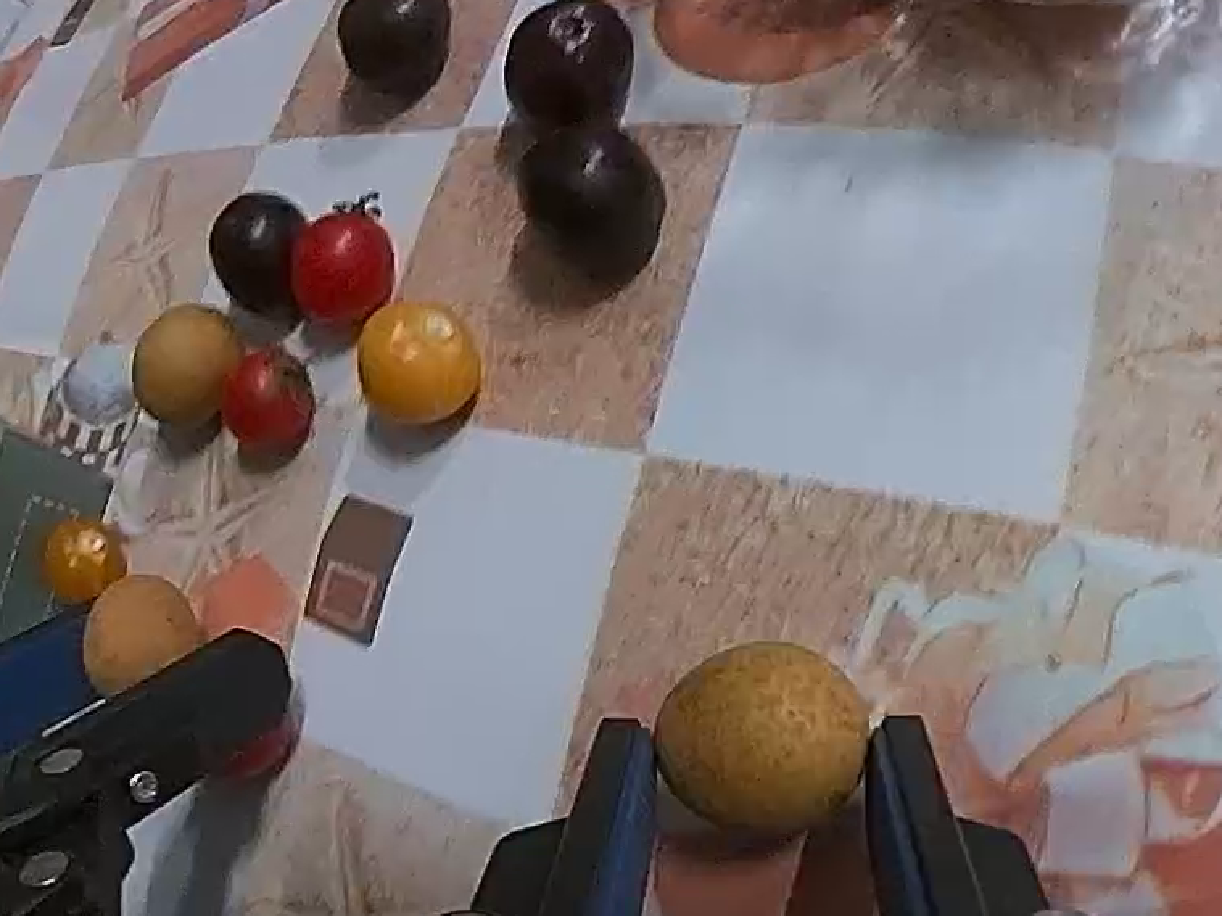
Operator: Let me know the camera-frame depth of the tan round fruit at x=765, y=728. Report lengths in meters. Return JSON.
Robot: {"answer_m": 0.113}
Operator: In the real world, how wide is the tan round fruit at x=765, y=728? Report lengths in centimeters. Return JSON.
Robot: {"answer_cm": 2.5}
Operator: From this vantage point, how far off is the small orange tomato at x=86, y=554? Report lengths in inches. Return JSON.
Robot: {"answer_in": 7.4}
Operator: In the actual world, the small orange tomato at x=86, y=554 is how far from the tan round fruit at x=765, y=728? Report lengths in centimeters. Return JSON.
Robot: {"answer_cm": 17.0}
